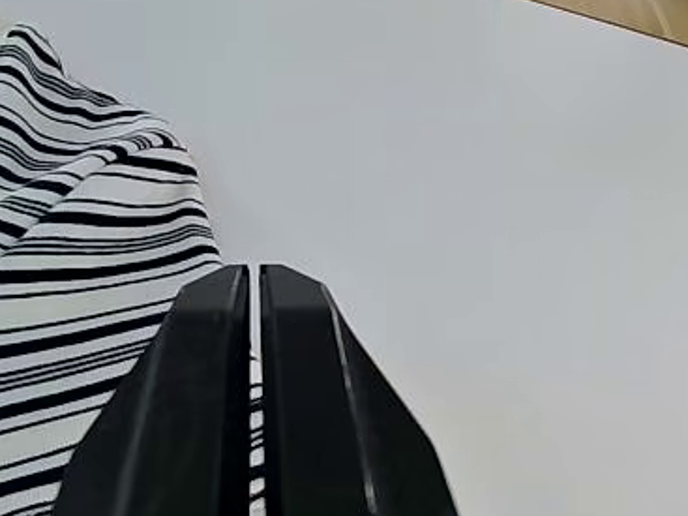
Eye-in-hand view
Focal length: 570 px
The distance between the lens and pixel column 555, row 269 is 23 cm.
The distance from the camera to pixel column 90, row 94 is 21 cm.
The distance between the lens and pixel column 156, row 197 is 19 cm.
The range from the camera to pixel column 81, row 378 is 14 cm.
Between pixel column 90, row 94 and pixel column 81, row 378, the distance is 13 cm.
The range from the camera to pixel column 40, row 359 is 14 cm.
